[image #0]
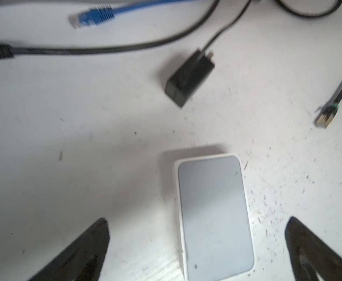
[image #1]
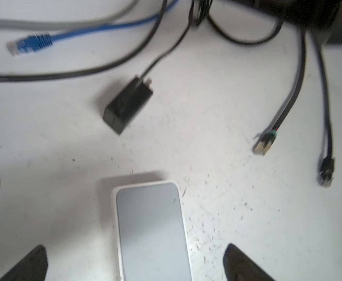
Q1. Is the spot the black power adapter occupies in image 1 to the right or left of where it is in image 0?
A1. Left

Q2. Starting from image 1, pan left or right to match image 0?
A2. Left

